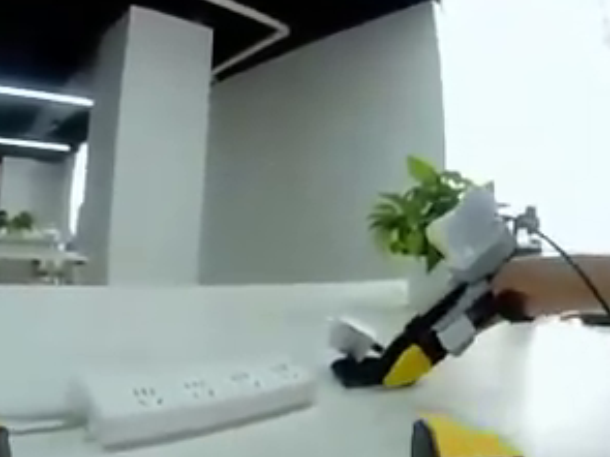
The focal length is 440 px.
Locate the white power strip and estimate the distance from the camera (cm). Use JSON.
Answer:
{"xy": [197, 400], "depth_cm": 29.9}

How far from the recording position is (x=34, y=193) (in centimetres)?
443.4

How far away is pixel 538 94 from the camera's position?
2165 mm

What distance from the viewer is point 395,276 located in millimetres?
2763

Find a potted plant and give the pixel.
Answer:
(429, 214)

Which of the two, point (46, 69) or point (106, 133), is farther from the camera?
point (46, 69)

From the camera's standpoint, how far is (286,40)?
3.580m

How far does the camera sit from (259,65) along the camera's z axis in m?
3.878

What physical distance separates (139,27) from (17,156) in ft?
9.170

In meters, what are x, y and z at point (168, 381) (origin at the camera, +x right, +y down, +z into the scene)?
(-0.101, 0.119, 0.312)

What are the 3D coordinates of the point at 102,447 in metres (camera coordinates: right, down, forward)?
(-0.126, 0.146, 0.240)

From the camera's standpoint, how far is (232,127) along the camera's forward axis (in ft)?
13.364

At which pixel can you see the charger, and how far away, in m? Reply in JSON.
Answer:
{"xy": [352, 331], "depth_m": 0.494}

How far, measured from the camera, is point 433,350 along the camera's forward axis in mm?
397

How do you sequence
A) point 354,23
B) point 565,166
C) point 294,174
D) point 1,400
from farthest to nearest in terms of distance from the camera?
point 294,174 → point 354,23 → point 565,166 → point 1,400

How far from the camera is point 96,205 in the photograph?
275.8 centimetres

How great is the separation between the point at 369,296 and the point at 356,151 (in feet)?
6.434

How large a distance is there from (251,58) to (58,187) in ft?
9.289

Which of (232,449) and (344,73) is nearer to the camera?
(232,449)

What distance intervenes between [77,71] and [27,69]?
520 mm
